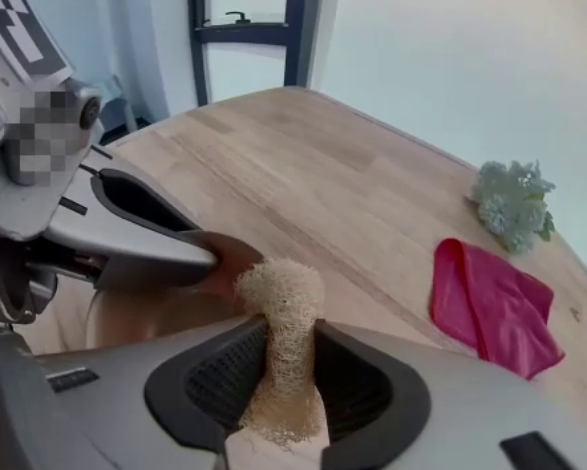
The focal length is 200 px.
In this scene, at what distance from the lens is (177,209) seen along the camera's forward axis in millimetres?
122

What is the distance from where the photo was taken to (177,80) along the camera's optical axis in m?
1.021

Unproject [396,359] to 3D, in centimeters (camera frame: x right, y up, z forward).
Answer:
(3.7, -4.6, 6.3)

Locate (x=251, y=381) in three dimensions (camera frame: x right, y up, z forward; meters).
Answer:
(-0.021, -0.075, 0.090)

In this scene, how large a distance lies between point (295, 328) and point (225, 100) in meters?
0.498

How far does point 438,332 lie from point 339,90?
91.5 cm

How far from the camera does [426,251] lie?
0.637 feet

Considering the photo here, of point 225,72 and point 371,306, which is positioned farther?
point 225,72

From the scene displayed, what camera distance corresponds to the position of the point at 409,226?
8.40 inches

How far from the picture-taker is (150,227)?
0.090 metres

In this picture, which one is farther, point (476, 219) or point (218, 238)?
point (476, 219)

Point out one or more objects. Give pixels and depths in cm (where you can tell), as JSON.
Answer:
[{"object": "pale green tuft", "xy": [513, 202]}, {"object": "tan loofah scrub", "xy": [279, 302], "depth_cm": 10.6}]

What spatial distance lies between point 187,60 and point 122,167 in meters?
1.546

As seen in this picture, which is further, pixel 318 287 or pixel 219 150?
pixel 219 150

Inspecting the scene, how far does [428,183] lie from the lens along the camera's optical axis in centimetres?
26.9

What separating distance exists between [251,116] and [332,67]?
2.045ft

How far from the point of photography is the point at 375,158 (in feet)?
0.958

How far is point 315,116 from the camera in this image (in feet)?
1.219
